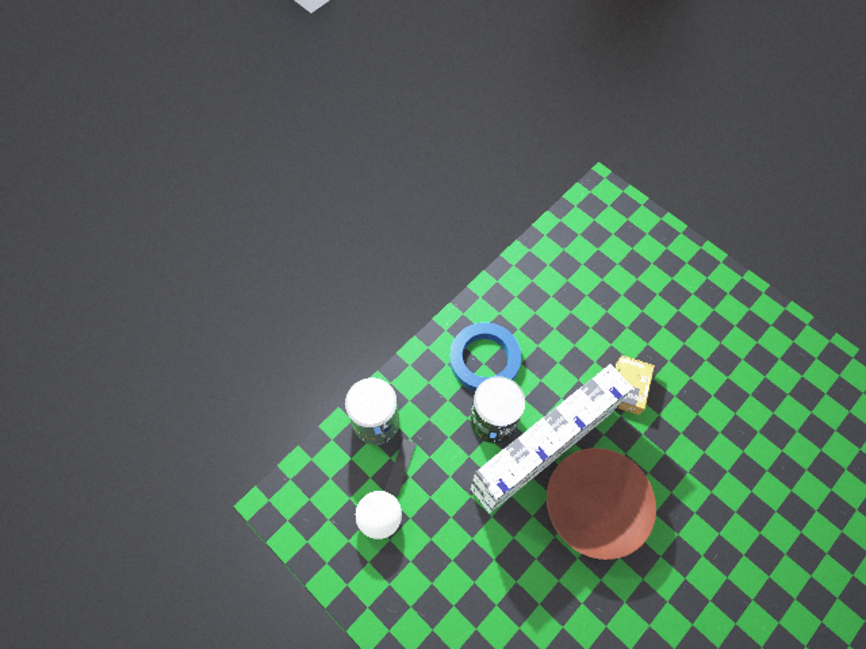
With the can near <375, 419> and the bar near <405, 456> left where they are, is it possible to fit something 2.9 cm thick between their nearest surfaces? No.
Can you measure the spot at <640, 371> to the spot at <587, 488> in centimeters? Roughly 20.4 cm.
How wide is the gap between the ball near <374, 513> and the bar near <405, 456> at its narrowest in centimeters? Roughly 1.4 cm.
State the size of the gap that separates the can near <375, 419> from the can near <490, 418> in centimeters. Roughly 11.1 cm.
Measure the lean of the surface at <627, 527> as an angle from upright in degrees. Roughly 49 degrees.
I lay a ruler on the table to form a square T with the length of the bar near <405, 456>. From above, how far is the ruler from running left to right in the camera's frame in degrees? Roughly 19 degrees.
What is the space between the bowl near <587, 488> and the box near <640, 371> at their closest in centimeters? Roughly 8.4 cm.
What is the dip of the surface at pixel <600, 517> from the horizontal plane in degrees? Roughly 0 degrees.
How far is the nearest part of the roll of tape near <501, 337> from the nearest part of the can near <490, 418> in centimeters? Roughly 0.9 cm.
